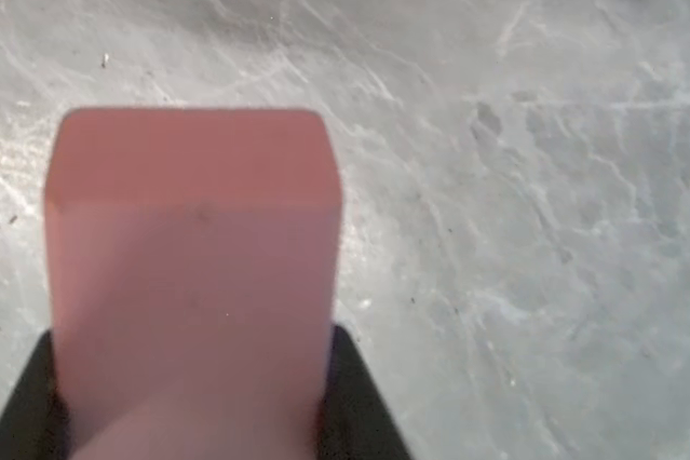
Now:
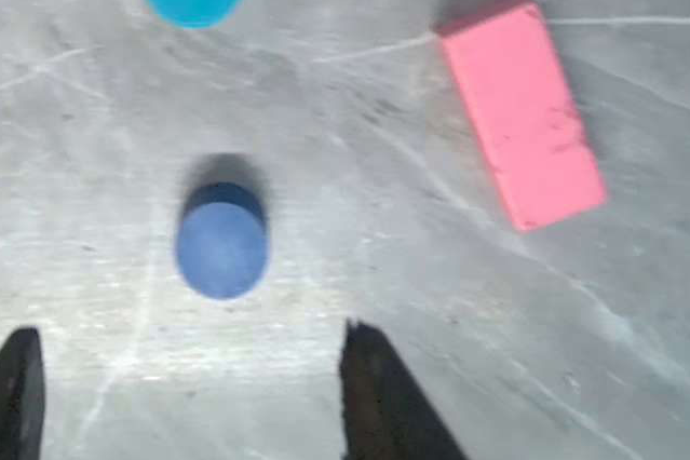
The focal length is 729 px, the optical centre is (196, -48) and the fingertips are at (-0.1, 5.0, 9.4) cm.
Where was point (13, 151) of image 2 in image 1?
[593, 200]
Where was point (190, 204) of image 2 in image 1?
out of view
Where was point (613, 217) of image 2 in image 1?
out of view
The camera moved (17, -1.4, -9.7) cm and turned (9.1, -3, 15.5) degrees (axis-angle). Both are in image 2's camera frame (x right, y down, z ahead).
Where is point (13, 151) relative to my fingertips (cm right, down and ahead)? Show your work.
Match in image 1: (593, 200)
Lens distortion: small
Without the rotation = (593, 200) rotated by (-9.1, 3, -15.5) degrees = (743, 212)
Disparity in x = 743 - 13 = 730 px
Pixels from centre = 743 - 196 = 547 px
Depth = (focal length * move right - pixels from centre * move ahead) / disparity = (729 * 17 - 547 * (-9.7)) / 730 = (12393 - (-5305.9)) / 730 = 17698.9 / 730 = 24.2 cm
Right of the camera ≈ -6.1 cm
Down from the camera ≈ 6.2 cm
Offset = (right, down, depth) - fingertips = (-6.1, 6.2, 24.2) - (-0.1, 5.0, 9.4) = (-6.0, 1.2, 14.8) cm
Between the fingers? no
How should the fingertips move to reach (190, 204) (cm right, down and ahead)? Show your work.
Match in image 1: out of view, so can't triangulate
Estimated depth ≈ 23.4 cm
Right of the camera ≈ -0.2 cm
Down from the camera ≈ 7.6 cm
Offset = (right, down, depth) - fingertips = (-0.2, 7.6, 23.4) - (-0.1, 5.0, 9.4) = (-0.1, 2.6, 14.0) cm
Between the fingers? no
